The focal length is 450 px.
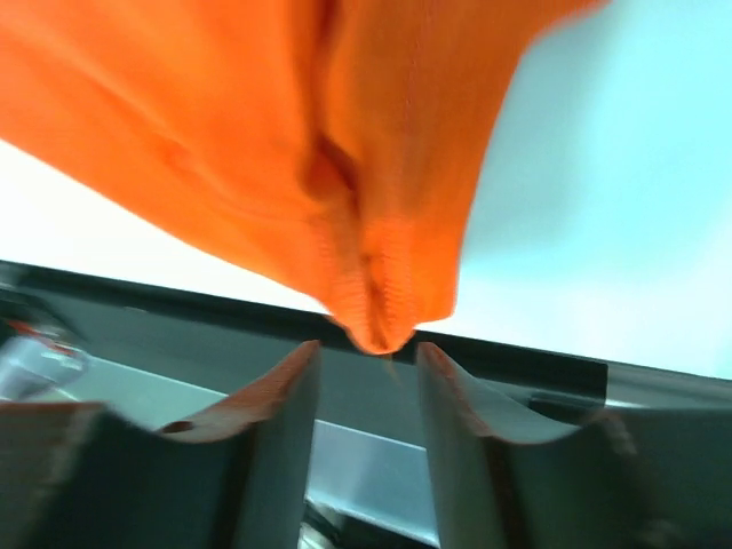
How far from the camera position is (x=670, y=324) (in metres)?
0.17

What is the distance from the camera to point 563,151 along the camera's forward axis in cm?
13.2

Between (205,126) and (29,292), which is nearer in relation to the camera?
(205,126)

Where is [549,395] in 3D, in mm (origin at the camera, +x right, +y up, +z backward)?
(88, -60, -210)

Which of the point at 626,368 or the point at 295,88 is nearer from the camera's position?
the point at 295,88

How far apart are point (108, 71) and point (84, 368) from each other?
417 mm

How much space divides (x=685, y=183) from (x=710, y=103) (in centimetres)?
2.6

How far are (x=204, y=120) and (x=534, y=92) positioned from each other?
112mm

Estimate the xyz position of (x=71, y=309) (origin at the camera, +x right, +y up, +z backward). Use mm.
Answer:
(-261, -30, -368)

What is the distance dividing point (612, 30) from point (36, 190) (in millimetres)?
318

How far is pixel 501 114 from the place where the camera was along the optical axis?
0.420 feet

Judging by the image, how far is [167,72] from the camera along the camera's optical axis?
14.8 centimetres

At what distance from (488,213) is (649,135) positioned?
5.7 centimetres

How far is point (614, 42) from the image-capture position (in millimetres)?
104

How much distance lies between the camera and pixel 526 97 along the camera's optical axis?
12.2 centimetres

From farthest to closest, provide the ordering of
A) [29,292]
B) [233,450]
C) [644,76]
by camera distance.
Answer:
[29,292], [644,76], [233,450]

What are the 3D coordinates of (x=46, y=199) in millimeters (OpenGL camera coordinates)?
(-209, 48, -273)

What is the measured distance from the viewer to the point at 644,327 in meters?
0.17

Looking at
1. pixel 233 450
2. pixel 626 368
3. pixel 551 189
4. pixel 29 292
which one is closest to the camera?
pixel 233 450

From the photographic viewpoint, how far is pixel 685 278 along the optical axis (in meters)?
0.15

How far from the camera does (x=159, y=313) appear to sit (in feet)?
1.05

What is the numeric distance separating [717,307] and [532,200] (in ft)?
0.26
